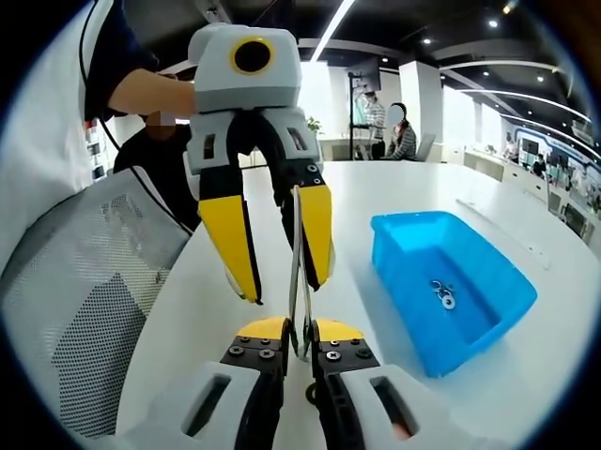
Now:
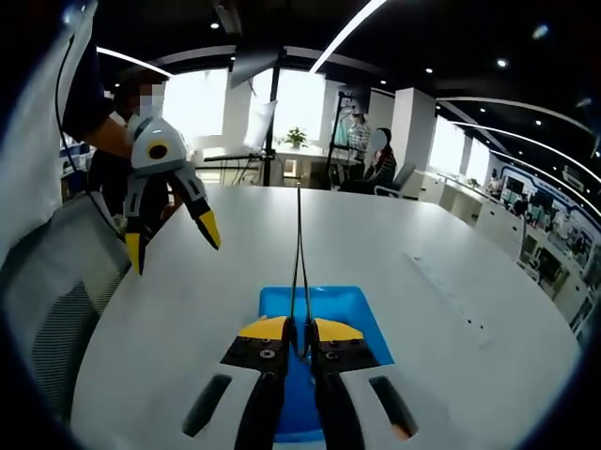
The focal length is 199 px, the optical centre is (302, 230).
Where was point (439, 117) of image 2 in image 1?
[445, 87]
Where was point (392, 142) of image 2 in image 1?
[408, 115]
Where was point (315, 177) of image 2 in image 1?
hidden
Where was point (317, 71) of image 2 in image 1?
[318, 59]
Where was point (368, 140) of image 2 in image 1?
[383, 117]
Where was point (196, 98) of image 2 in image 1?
hidden
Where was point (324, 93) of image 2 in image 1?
[330, 79]
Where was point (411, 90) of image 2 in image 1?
[414, 63]
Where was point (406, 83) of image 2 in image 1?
[407, 58]
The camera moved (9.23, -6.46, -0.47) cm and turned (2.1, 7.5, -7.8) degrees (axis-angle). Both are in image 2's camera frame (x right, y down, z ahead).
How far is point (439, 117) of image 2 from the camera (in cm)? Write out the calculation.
Same point in image 1: (445, 87)
Lens distortion: too large to triangulate
Depth ≈ 335.9 cm
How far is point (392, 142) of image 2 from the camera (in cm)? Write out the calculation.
Same point in image 1: (408, 115)
Lens distortion: too large to triangulate
Depth ≈ 362.5 cm
